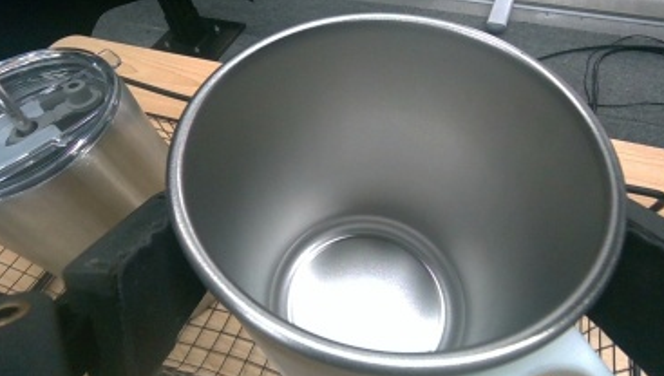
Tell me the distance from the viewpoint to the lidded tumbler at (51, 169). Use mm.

158 mm

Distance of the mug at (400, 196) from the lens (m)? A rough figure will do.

0.12 m

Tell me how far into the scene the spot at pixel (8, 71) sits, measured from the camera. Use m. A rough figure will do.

0.19 m

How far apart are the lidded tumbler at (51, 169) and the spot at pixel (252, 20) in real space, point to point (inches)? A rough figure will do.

64 in

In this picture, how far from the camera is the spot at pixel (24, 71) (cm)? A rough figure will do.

19 cm

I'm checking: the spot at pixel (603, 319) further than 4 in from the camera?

No

